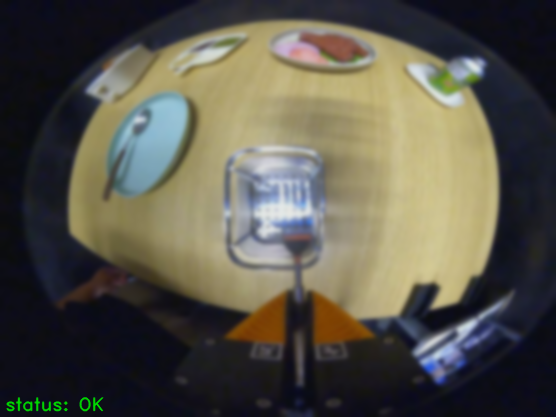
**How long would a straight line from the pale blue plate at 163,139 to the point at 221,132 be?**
108 millimeters

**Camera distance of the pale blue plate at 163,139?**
252 millimeters

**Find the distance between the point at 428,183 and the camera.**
213 millimeters

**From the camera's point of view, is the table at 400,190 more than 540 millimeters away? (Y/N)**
N

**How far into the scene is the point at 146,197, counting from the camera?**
274 millimeters

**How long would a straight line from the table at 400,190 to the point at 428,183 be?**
56 millimeters

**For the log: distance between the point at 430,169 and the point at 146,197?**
464 millimeters

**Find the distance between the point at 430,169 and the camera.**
212 millimeters

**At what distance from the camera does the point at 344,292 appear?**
241 millimeters

